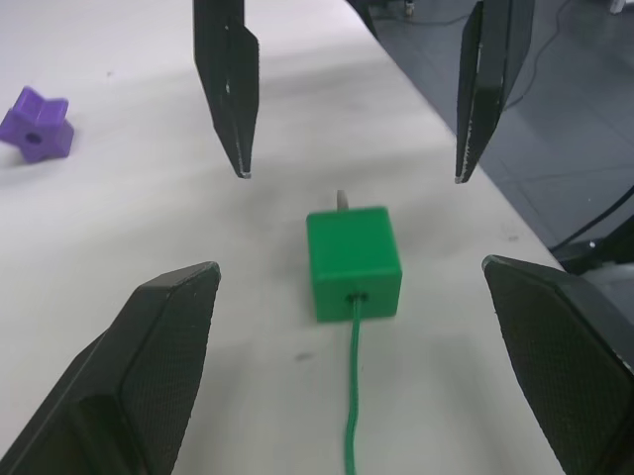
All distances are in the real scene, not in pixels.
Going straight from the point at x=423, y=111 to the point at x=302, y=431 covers 0.188 m.
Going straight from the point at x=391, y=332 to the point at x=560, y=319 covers 0.071 m.
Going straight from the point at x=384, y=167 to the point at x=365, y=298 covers 0.088 m.
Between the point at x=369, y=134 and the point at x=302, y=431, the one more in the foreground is the point at x=302, y=431.
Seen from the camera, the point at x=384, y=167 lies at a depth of 0.196 m.
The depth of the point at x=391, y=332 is 0.136 m.
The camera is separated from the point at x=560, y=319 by 0.069 m.
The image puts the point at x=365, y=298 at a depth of 0.130 m.
